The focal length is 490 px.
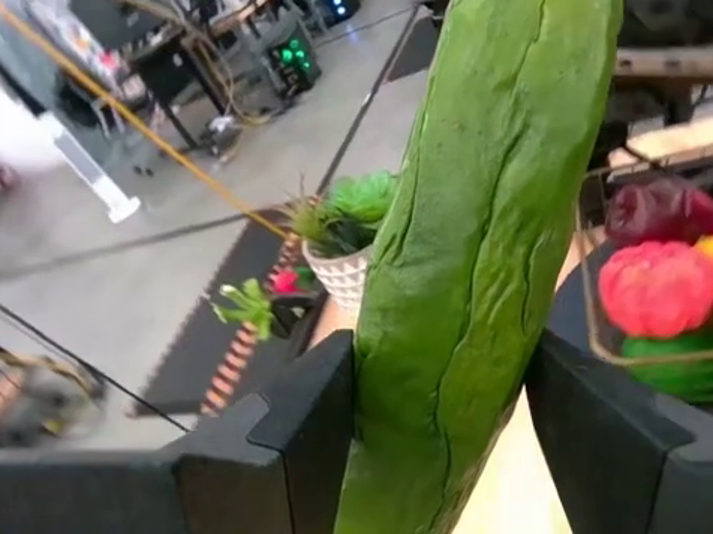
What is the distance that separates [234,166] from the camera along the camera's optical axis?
4067mm

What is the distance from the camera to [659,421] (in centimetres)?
6.1

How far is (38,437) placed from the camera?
234.8 centimetres

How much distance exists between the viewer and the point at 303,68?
15.632 feet

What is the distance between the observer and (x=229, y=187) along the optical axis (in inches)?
147.40

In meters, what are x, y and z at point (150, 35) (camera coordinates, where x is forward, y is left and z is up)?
(4.258, 1.741, 1.973)

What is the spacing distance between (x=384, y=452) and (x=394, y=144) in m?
3.089

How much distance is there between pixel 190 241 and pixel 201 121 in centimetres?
209.2

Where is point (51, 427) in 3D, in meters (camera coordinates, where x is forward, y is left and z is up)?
(2.343, 1.413, -0.747)

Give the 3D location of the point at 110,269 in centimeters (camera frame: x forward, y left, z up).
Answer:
(354.9, 173.0, -2.2)

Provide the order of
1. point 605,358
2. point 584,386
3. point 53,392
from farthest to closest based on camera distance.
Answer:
1. point 53,392
2. point 605,358
3. point 584,386

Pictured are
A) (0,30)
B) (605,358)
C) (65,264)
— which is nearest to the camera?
(605,358)

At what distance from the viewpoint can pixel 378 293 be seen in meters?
0.095

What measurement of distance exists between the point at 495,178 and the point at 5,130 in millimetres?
6041

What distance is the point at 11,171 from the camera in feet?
16.709

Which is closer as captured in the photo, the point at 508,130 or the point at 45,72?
the point at 508,130

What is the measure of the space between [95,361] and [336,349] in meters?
2.970

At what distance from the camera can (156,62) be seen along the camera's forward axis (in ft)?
14.556

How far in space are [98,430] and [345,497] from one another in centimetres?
248.9

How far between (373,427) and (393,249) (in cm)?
3.6

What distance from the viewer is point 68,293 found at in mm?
3549

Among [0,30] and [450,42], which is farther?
[0,30]

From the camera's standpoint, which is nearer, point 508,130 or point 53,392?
point 508,130
